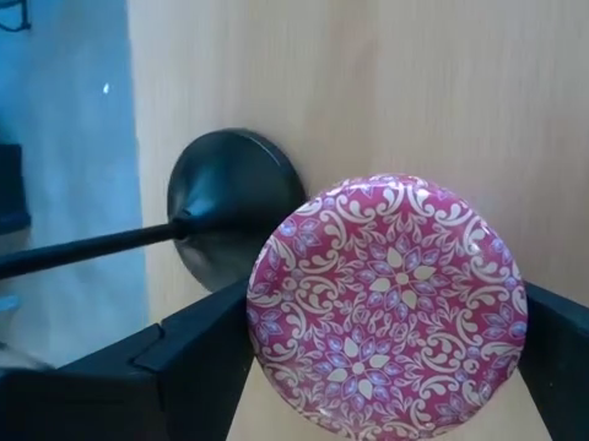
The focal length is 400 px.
The separation between the fingertips and the pink patterned disc measures 23 mm.
